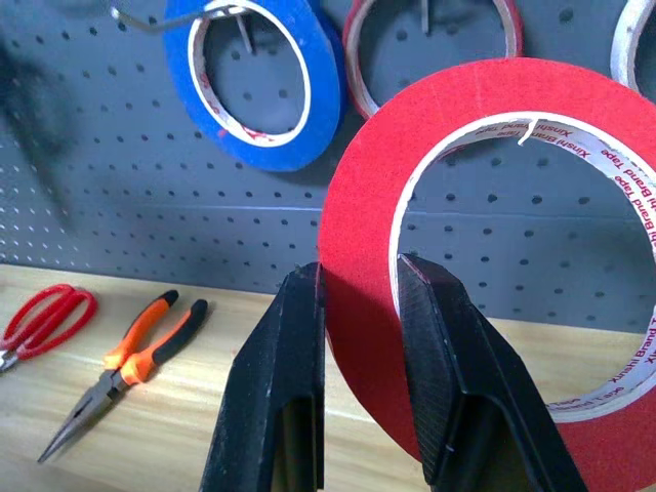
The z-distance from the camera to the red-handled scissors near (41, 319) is 40 centimeters.
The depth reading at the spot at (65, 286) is 43 centimeters.
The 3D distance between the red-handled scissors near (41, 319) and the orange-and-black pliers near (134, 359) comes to 15 centimeters.
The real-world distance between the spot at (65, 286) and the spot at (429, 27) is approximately 43 centimeters.
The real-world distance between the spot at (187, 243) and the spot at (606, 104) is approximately 33 centimeters.
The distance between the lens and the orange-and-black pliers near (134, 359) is 32 centimeters.
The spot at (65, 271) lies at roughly 47 centimeters from the camera.
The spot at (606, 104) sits 10 centimeters from the camera.
